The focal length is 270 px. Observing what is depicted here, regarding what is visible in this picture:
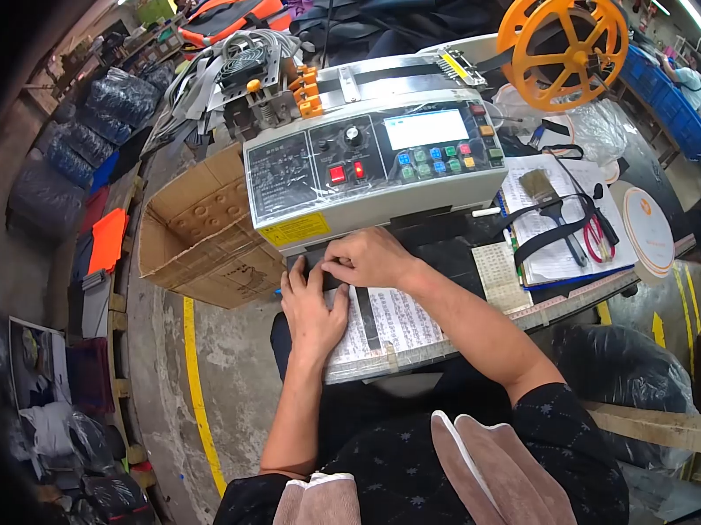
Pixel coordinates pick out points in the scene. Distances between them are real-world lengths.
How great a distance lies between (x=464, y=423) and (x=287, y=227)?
37.0 cm

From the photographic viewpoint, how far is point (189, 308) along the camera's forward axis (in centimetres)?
131.0

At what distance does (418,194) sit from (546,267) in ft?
0.87

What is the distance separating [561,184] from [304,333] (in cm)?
57.4

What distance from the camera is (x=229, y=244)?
0.57 metres

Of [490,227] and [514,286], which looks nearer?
[514,286]

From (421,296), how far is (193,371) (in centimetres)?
136.5

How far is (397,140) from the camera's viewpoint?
36.3 centimetres

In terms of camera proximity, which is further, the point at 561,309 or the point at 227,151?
the point at 227,151

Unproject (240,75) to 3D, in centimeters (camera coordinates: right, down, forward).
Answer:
(-17.1, -27.5, 30.3)

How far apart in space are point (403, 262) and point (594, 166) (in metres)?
0.58

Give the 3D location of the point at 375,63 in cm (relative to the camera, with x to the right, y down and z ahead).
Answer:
(3.6, -38.4, 41.2)

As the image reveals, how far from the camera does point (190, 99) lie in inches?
20.93

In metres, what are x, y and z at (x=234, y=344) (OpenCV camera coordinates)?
(-0.579, 0.395, 1.202)

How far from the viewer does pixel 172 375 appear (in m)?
1.21

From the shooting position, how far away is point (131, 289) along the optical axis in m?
1.50

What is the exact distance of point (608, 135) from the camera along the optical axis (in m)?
0.47

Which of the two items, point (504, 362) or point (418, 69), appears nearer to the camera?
point (504, 362)

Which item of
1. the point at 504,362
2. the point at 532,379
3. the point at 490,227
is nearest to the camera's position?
the point at 532,379

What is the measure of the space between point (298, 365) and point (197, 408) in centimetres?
123.0

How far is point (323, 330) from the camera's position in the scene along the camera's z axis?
0.39 metres

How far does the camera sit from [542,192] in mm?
419

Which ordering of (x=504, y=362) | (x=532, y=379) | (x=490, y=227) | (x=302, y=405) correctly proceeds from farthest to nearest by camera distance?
(x=490, y=227) → (x=302, y=405) → (x=504, y=362) → (x=532, y=379)
